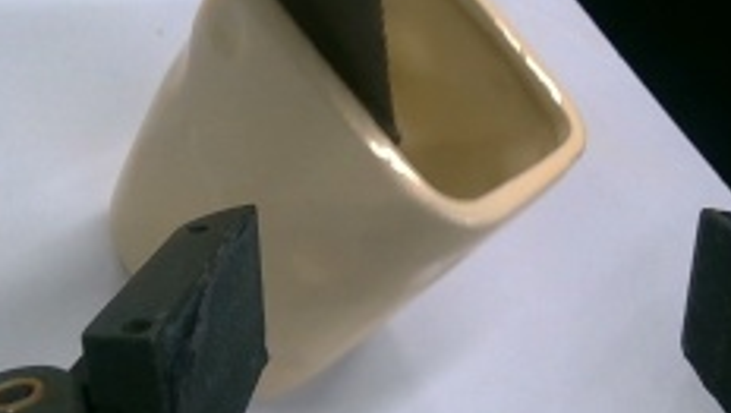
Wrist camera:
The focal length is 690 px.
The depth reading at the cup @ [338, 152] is 14.1 cm.
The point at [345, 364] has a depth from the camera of 24.2 cm.
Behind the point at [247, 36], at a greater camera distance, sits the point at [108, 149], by 9.5 cm.
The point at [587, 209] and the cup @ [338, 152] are 27.7 cm apart.
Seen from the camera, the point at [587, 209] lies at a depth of 38.5 cm.
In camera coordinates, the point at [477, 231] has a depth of 14.2 cm.
